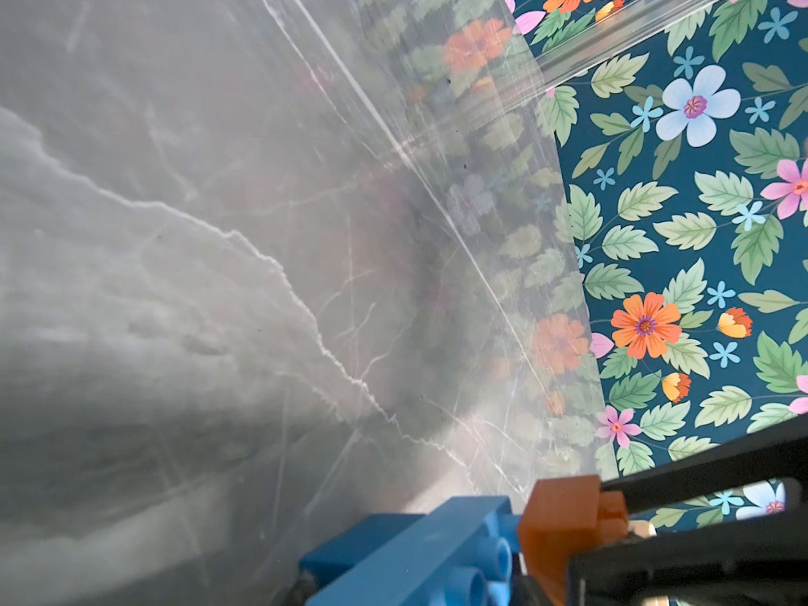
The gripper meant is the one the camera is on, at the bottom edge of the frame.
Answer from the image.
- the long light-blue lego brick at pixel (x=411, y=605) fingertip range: 0.029 m
